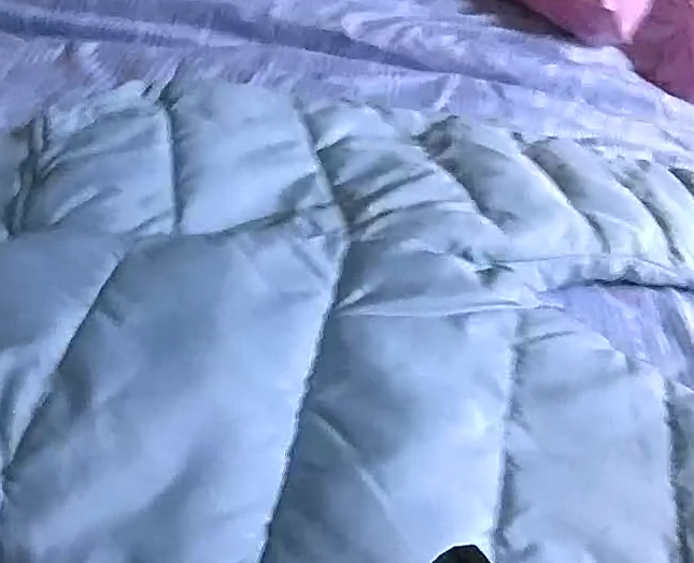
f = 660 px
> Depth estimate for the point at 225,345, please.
Maybe 0.182 m.
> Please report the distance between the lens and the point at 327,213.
Roughly 0.266 m from the viewpoint.
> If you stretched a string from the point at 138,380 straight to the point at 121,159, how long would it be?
About 0.125 m apart.
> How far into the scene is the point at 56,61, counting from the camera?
It's roughly 0.425 m from the lens.
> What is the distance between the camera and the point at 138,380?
Maybe 0.164 m.
